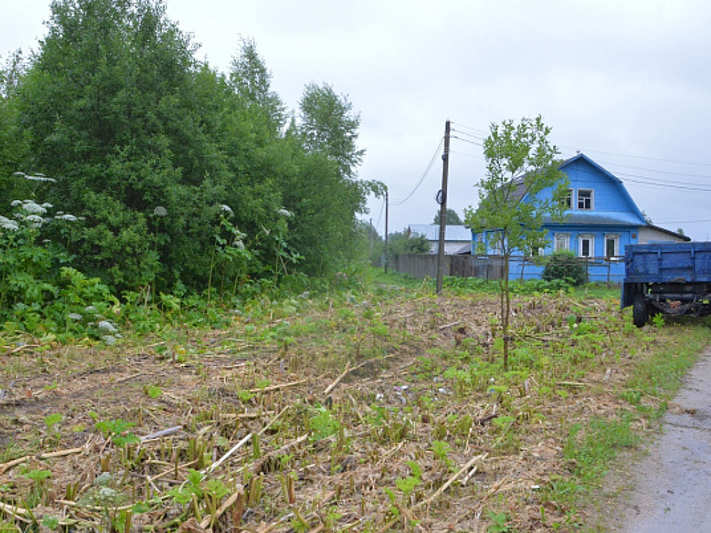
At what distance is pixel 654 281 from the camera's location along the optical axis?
45.8 feet

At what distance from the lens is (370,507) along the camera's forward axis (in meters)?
4.14

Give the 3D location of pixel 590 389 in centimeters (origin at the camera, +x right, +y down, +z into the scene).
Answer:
(289, 150, 778)

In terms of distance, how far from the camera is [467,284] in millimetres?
28746

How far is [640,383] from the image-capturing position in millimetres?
8107

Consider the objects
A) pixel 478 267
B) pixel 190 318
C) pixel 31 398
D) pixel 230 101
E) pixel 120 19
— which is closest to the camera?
pixel 31 398

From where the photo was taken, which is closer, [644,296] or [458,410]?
[458,410]

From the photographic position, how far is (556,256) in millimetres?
29435

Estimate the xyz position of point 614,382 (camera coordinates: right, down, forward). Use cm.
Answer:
(337, 151, 826)

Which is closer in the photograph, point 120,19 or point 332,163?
point 120,19

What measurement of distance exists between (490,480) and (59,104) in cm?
1181

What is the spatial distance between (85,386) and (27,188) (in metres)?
7.86

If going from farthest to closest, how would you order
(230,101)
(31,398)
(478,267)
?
(478,267) → (230,101) → (31,398)

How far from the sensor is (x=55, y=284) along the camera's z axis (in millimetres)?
11148

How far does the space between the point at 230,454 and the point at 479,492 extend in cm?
188

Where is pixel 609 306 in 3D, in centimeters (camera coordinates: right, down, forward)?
(628, 100, 1570)

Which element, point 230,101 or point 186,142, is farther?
point 230,101

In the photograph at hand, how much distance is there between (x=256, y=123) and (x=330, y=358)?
12.5 m

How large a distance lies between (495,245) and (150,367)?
4.72 meters

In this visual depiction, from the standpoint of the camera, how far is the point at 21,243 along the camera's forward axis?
33.2 feet

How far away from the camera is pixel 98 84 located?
41.3ft

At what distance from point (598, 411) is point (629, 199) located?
99.7 feet

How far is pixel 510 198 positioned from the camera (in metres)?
8.35
